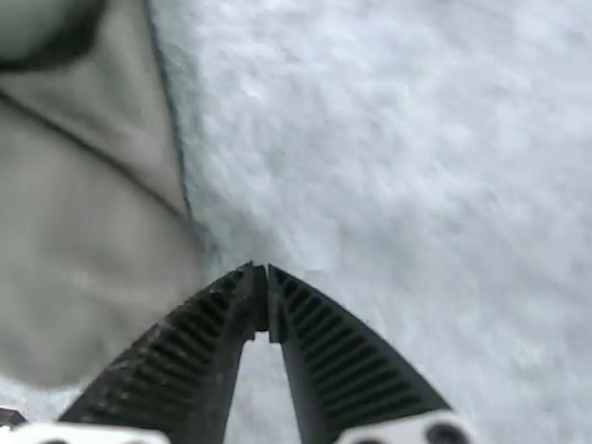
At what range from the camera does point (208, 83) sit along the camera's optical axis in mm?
134

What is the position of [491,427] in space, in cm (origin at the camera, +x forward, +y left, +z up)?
(20.5, -8.0, -8.4)

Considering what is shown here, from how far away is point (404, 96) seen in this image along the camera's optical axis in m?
0.130

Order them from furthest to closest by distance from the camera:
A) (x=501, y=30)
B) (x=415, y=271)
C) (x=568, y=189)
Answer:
(x=415, y=271)
(x=568, y=189)
(x=501, y=30)

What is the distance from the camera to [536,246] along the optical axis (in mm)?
153

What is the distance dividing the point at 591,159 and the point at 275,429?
0.167m

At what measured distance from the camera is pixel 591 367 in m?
0.179

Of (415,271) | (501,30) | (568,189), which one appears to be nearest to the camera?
(501,30)

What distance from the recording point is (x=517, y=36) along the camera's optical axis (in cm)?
11.8

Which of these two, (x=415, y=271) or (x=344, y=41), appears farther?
(x=415, y=271)

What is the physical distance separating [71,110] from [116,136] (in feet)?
0.044

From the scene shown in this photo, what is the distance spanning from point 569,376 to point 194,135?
0.159 m

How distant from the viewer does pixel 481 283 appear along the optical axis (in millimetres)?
163

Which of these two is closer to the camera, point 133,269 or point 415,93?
point 415,93

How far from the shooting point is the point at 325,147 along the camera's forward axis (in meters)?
0.141

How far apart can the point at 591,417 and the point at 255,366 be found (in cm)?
13.3

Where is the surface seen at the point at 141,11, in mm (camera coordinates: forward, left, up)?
(124, 39, 53)

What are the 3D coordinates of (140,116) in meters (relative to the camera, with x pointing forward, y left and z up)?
(0.140, 0.044, 0.030)

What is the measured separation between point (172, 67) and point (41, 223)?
0.200ft

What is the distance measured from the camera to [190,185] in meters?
0.153

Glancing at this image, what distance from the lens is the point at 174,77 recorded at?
13.5 centimetres

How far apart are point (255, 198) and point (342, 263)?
0.121ft
